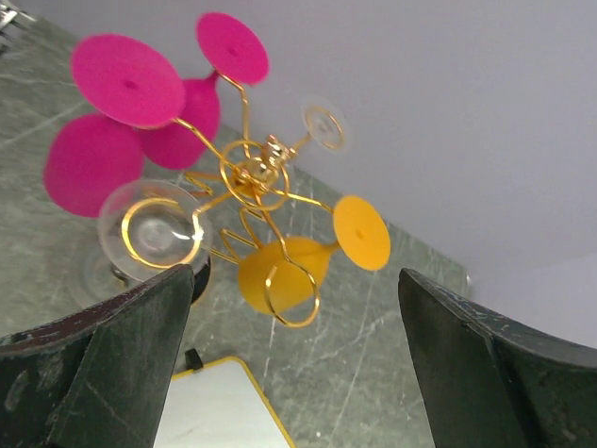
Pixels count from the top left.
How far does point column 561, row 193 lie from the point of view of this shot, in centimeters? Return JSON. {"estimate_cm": 71.1}
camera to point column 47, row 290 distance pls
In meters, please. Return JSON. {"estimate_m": 0.438}
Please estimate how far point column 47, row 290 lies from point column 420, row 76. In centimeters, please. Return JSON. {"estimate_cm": 58.0}
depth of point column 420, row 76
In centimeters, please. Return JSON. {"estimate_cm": 55.1}
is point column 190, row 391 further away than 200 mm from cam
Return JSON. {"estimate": true}
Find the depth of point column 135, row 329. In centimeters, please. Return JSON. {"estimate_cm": 9.7}
